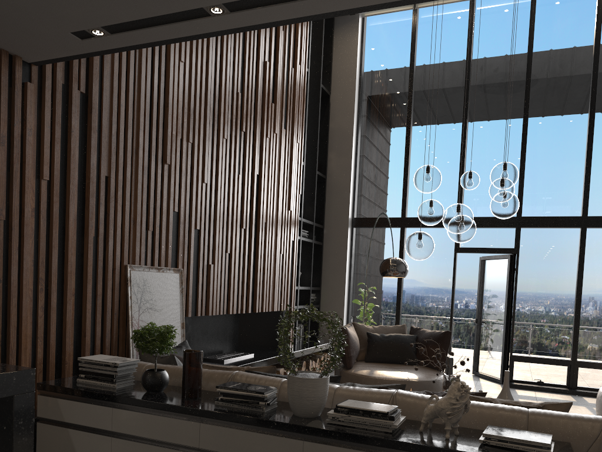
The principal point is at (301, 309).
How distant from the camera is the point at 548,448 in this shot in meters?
2.14

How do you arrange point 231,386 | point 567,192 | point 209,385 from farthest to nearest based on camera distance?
point 567,192
point 209,385
point 231,386

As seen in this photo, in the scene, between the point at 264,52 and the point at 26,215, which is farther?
the point at 264,52

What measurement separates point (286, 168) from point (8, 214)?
161 inches

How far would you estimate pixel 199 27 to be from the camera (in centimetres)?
264

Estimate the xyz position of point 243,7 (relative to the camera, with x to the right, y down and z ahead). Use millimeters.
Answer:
(-271, -1430, 2434)

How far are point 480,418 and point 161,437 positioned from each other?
1.64 metres

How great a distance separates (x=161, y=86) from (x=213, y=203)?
1.20 meters

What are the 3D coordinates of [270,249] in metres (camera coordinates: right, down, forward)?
(-0.38, -0.76, 6.44)

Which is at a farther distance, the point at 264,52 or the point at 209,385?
the point at 264,52

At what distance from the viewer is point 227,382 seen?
9.33 ft

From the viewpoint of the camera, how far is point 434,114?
8123mm

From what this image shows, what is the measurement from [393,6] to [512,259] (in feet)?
19.9

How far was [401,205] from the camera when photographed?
8.25m

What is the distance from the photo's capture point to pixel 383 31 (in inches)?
331

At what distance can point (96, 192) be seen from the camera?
3.75 metres

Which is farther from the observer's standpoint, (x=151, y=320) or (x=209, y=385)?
(x=151, y=320)

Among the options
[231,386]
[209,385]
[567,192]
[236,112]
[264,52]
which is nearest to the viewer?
[231,386]

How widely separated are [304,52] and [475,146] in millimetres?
2954

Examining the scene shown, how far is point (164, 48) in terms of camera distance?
4.32m

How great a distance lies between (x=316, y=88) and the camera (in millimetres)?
8065

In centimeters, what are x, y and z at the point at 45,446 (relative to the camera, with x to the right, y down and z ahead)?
(-152, 82, 307)

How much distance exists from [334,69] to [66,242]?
253 inches
